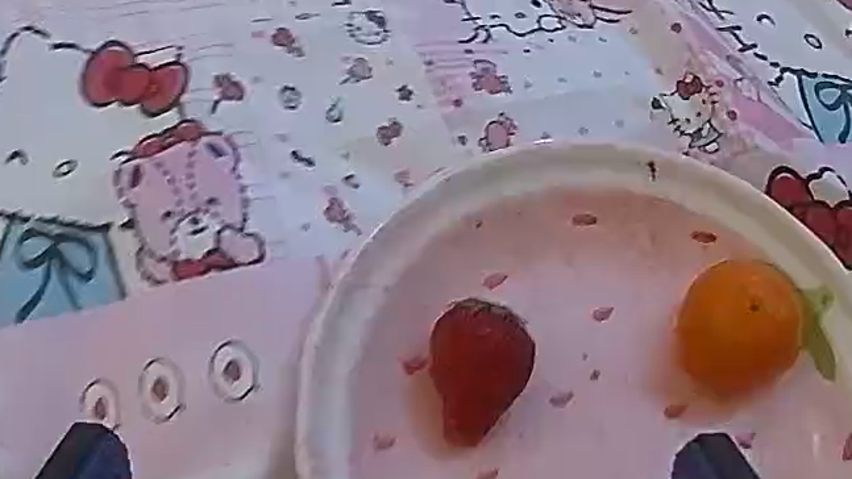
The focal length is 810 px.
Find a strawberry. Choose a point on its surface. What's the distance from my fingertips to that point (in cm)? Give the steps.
Where the fingertips would meet: at (396, 436), depth ~ 13.1 cm
Strawberry: at (483, 352), depth ~ 23.6 cm
Forward = object depth - fingertip depth = 23.6 - 13.1 = 10.5 cm
Right of the fingertips ~ 2.5 cm
Down from the fingertips ~ 0.2 cm
Distance = sqrt(forward**2 + right**2 + down**2) = sqrt(10.5**2 + 2.5**2 + 0.2**2) = 10.8 cm
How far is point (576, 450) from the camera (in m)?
0.248
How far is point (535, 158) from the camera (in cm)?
27.9
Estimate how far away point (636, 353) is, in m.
0.267
